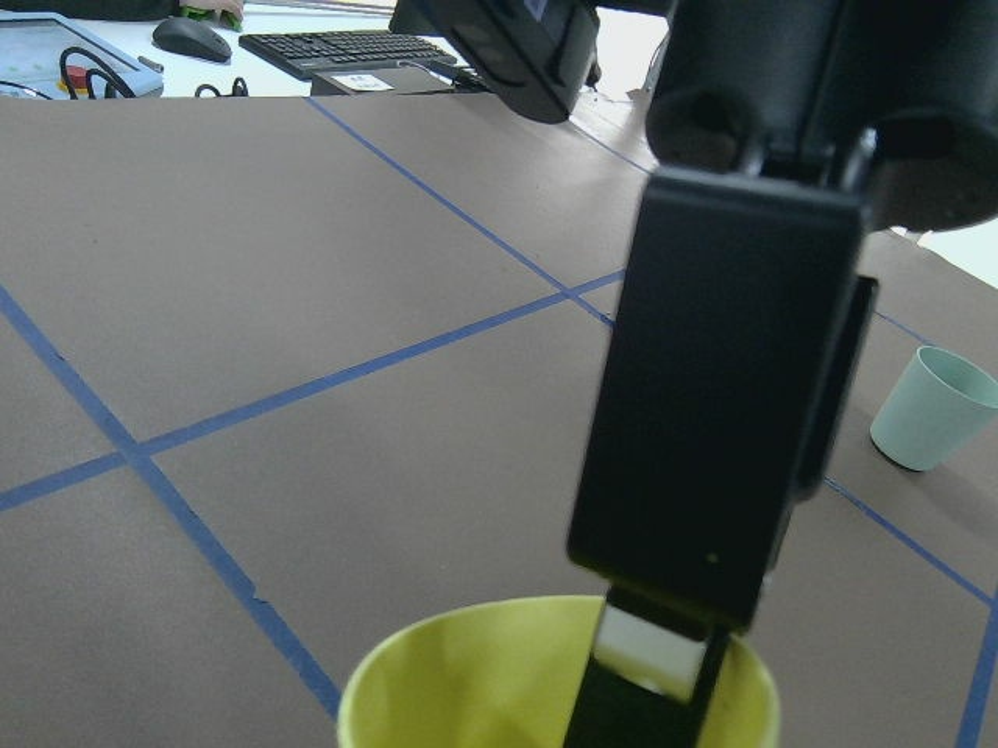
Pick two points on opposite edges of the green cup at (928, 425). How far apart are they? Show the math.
True size ≈ 10.0 cm
Edge pixels: (904, 466), (968, 362)
Apparent size = sqrt((968 - 904)^2 + (466 - 362)^2) = 122 px
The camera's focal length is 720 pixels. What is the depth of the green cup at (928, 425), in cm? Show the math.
Distance = focal length * true size / apparent size = 720 * 10.0 / 122 = 59.0 cm
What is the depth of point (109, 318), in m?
0.436
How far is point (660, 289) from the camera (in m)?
0.099
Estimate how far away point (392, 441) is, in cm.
43.3
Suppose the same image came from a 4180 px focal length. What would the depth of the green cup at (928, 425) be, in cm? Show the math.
Distance = focal length * true size / apparent size = 4180 * 10.0 / 122 = 342.6 cm
